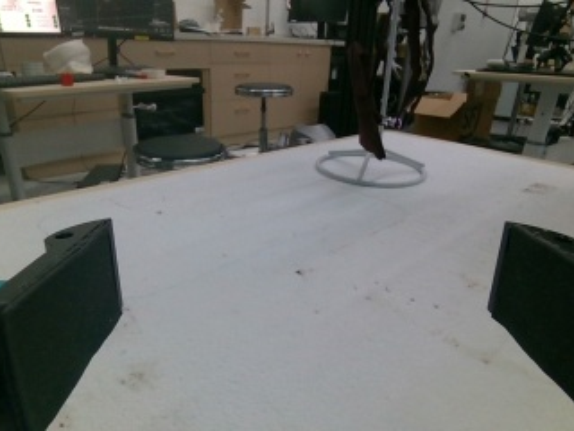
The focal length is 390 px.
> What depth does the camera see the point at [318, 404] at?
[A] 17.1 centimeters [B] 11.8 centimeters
[A]
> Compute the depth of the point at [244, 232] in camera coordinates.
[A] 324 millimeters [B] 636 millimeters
[A]
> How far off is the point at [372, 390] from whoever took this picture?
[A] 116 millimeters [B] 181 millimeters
[B]
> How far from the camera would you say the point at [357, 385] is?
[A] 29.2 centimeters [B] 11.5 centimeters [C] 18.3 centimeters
[C]
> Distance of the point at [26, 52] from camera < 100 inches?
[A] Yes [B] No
[A]
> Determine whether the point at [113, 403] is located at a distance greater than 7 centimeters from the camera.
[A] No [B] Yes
[B]
